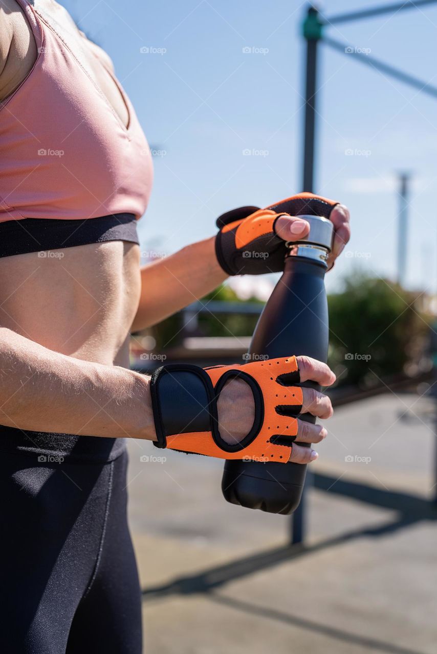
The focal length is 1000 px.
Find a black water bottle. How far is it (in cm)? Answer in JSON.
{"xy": [276, 341], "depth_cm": 90.4}
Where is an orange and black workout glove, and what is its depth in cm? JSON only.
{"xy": [200, 415], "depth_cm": 82.4}
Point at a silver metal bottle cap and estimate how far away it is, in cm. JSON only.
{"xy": [313, 239], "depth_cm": 93.3}
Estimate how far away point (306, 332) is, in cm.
90.4
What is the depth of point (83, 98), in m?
0.896
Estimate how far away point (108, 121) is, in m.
0.924
